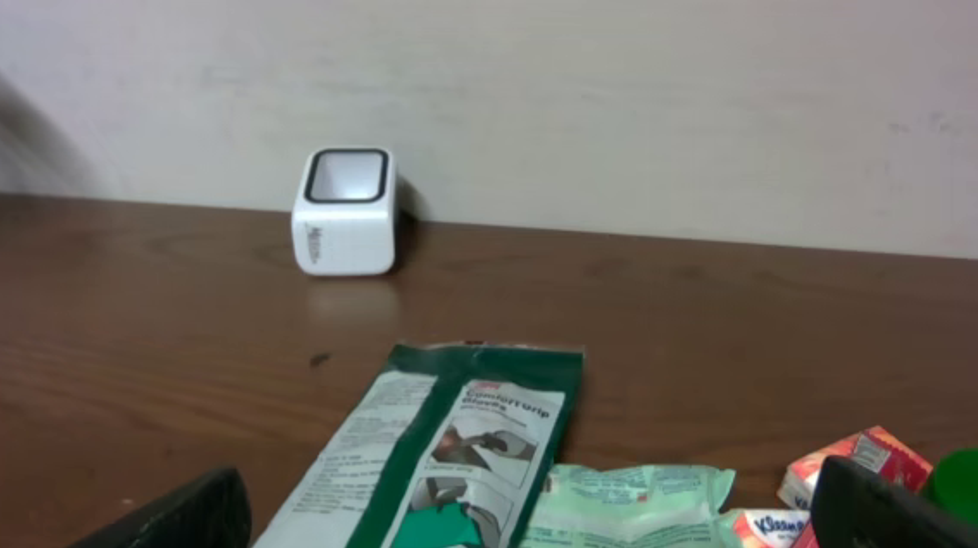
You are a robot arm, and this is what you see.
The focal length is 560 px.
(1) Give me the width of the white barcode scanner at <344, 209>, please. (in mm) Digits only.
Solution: 88
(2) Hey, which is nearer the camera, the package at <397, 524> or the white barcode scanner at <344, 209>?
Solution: package
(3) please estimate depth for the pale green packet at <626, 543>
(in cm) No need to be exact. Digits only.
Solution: 26
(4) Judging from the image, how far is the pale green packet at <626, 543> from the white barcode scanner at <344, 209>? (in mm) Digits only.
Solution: 365
